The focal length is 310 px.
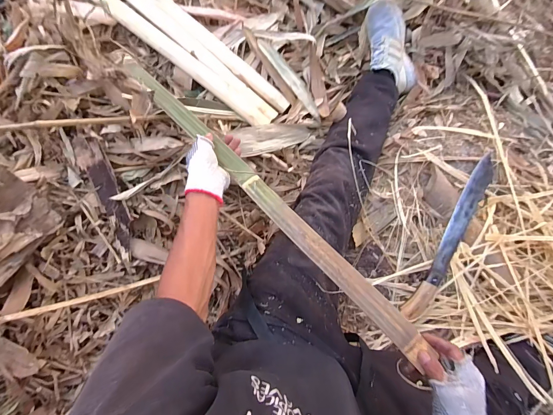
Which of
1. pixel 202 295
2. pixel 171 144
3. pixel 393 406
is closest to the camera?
pixel 202 295

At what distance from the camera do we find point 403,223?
0.714 m

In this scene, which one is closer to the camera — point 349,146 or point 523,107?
point 349,146

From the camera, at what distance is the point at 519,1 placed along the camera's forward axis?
115.0 centimetres

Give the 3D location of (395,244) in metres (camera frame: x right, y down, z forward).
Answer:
(0.277, 0.085, 0.720)

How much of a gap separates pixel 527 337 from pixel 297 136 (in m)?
0.670

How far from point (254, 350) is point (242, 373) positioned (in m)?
0.132

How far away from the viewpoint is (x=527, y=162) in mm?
783

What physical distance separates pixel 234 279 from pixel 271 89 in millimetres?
463

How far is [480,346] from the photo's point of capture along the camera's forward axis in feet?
2.131

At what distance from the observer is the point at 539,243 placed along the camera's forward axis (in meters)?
0.711

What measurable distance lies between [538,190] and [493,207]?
136 millimetres

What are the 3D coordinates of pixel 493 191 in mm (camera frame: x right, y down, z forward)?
(530, -39, 754)

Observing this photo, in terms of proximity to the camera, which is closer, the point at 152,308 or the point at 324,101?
the point at 152,308

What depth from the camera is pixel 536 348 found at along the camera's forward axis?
65.6 cm

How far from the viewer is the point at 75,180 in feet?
2.090

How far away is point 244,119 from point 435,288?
1.903 feet

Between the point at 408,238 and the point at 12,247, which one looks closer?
the point at 12,247

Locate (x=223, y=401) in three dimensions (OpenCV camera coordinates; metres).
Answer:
(-0.041, 0.148, 0.236)

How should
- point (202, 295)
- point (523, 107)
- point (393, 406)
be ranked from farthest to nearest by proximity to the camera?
point (523, 107), point (393, 406), point (202, 295)

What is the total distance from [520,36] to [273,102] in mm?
877

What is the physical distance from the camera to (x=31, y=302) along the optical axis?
0.571 meters

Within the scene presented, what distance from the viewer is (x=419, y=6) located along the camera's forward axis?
2.730 ft
